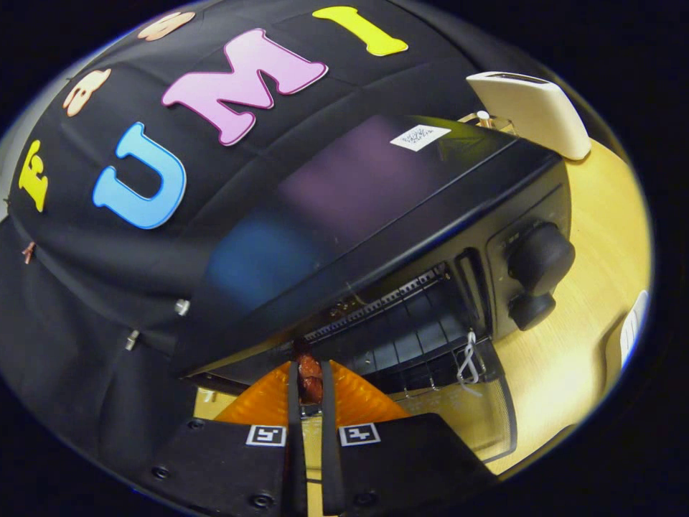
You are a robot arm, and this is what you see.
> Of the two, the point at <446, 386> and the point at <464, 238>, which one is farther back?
The farther one is the point at <446, 386>.
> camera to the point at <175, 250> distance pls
Estimated at 60.6 centimetres.
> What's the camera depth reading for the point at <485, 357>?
Approximately 16.8 centimetres.
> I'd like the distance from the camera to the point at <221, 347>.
Its depth is about 13.1 centimetres.
